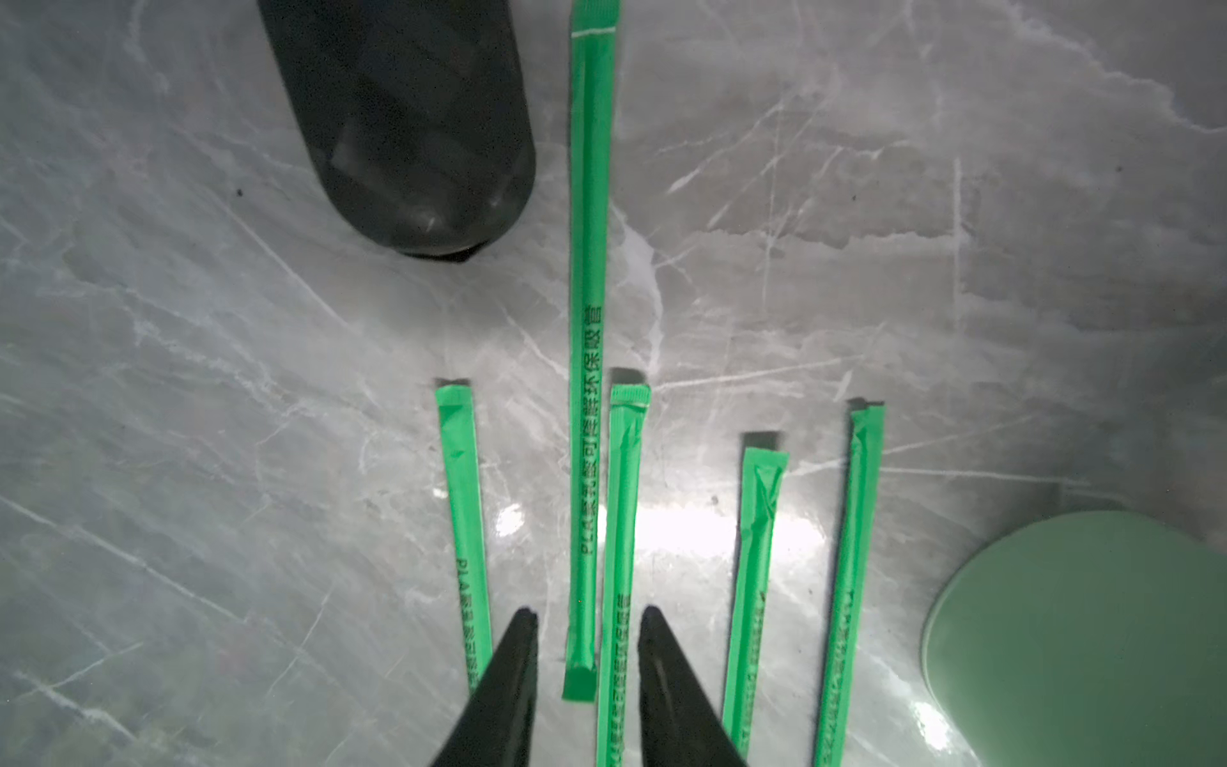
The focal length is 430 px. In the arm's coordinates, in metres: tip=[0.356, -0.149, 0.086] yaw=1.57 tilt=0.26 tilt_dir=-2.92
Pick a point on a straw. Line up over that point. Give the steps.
Straw: at (586, 332)
Going straight down, the gripper lands at: (605, 489)
Gap right in the picture ≈ -0.006 m
Gap up in the picture ≈ 0.055 m
Picture right, in the arm's axes = (cos(yaw), sin(yaw)) = (cos(1.57), sin(1.57)) = (0.001, 1.000)
Picture up, in the arm's axes = (-sin(yaw), cos(yaw)) = (-1.000, 0.001)
Move = gap right * picture right + gap up * picture up = -0.006 * (0.001, 1.000) + 0.055 * (-1.000, 0.001) = (-0.055, -0.006) m
Target = tip + move = (0.356, -0.149) + (-0.055, -0.006) = (0.301, -0.155) m
Distance to move = sqrt((-0.055)^2 + (-0.006)^2) = 0.055 m
Already lined up (within 0.02 m)? 0.055 >= 0.02, so no
